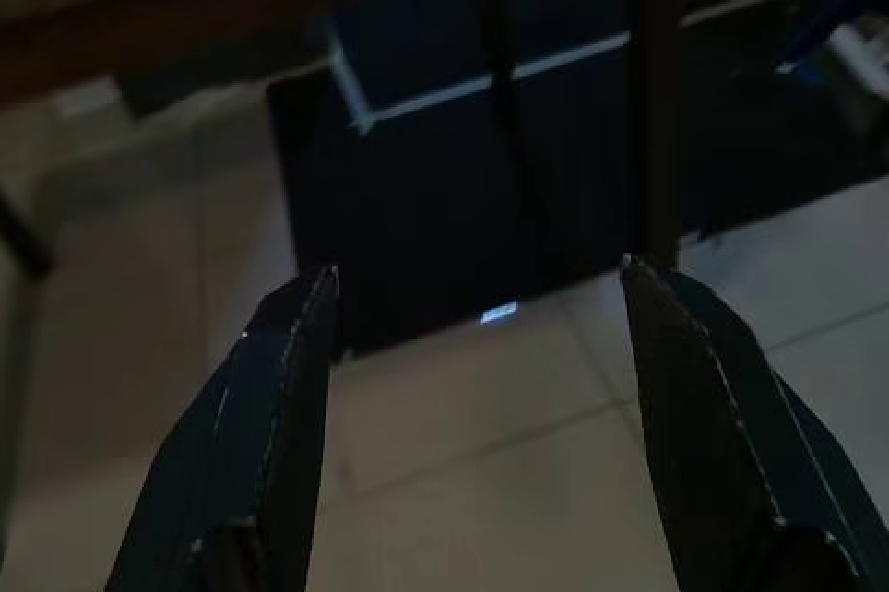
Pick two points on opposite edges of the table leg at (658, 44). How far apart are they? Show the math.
Actual size ≈ 4.9 cm
Opposite edges: (629, 44), (679, 45)
Size in pixels = √((679 - 629)² + (45 - 44)²) = 50 px
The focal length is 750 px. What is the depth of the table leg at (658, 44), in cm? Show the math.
Depth = focal length · actual size / size in pixels = 750 · 4.9 / 50 = 73.5 cm
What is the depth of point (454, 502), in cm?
89.1
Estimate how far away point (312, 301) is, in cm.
9.3
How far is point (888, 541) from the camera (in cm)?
6.6
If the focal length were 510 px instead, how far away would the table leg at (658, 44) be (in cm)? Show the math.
Depth = focal length · actual size / size in pixels = 510 · 4.9 / 50 = 50.0 cm
